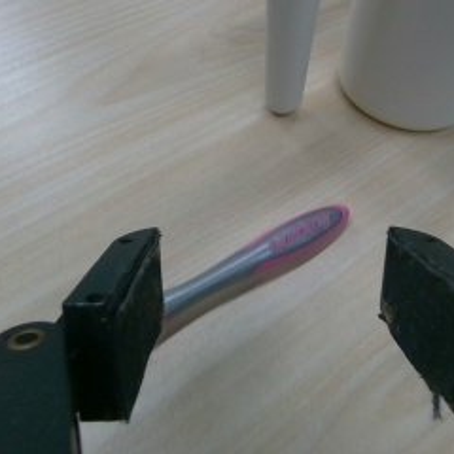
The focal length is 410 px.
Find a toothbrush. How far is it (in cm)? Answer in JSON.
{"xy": [258, 263], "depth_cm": 15.1}
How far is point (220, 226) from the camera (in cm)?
16.2
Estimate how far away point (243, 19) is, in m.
0.234
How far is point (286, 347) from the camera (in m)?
0.138
